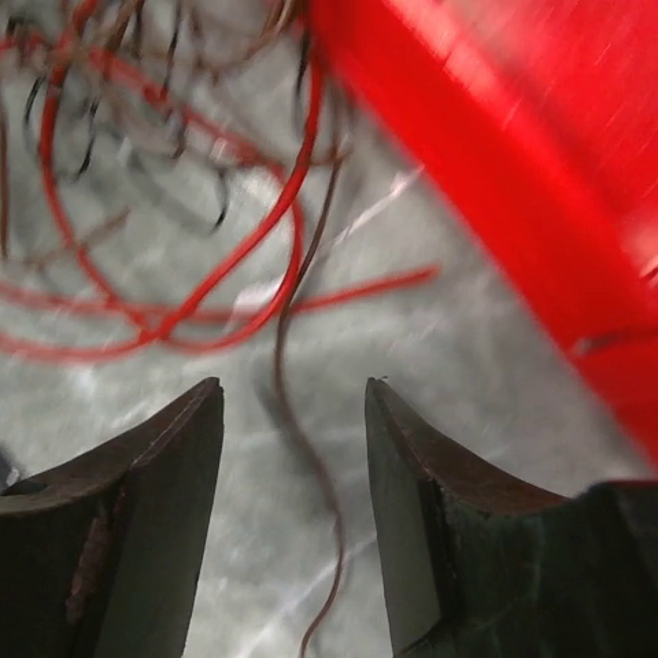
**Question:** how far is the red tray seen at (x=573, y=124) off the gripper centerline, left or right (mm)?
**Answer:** Right by 68 millimetres.

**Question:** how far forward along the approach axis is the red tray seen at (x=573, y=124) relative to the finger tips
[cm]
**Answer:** 3.8 centimetres.

